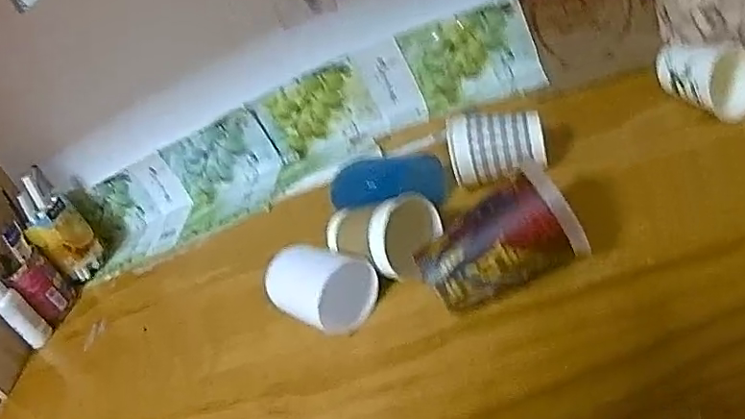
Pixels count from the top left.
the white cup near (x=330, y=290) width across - 6.2 cm
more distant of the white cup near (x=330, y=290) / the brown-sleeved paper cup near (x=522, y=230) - the white cup
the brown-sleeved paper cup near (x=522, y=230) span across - 6.5 cm
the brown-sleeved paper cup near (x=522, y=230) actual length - 11.1 cm
